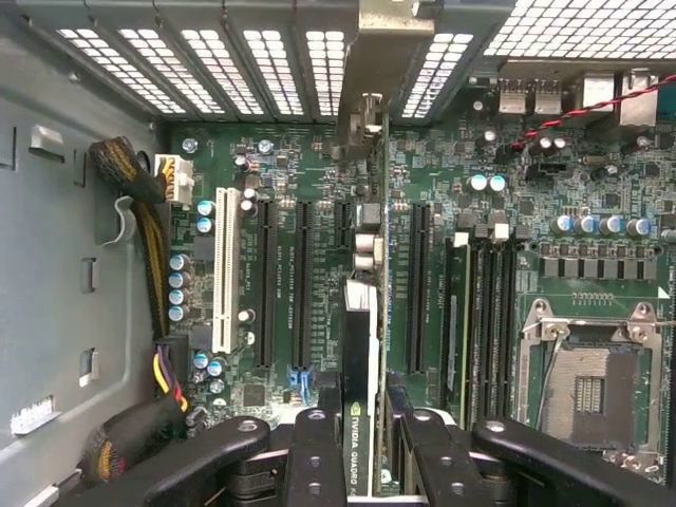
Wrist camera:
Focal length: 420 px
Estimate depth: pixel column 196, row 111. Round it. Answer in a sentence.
Measured from the camera, pixel column 196, row 111 is 8in away.
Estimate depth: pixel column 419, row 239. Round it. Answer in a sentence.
Measured from the camera, pixel column 419, row 239 is 9in away.
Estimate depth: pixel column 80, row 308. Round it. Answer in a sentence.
Measured from the camera, pixel column 80, row 308 is 7in away.
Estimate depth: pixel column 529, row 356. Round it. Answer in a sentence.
Measured from the camera, pixel column 529, row 356 is 9in away.
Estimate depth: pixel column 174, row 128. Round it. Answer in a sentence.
Measured from the camera, pixel column 174, row 128 is 9in away.
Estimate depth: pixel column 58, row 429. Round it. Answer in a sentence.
Measured from the camera, pixel column 58, row 429 is 6in away.
